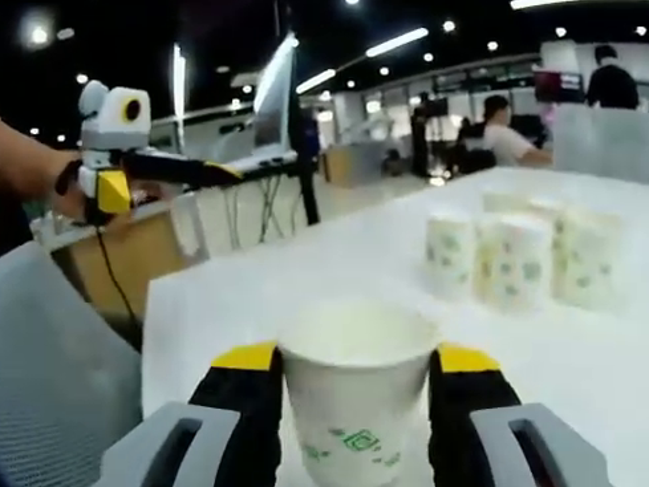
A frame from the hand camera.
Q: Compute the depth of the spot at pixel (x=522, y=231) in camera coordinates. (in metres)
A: 0.185 m or so.
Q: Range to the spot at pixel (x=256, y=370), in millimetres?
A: 83 mm.
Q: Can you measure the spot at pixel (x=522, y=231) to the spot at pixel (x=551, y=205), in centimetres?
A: It comes to 8.3 cm.
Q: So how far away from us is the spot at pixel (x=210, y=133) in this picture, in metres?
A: I'd estimate 5.502 m.
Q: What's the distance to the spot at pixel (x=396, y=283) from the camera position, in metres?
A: The camera is 0.309 m from the spot at pixel (x=396, y=283).
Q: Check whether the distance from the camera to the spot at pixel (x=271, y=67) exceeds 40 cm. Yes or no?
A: Yes
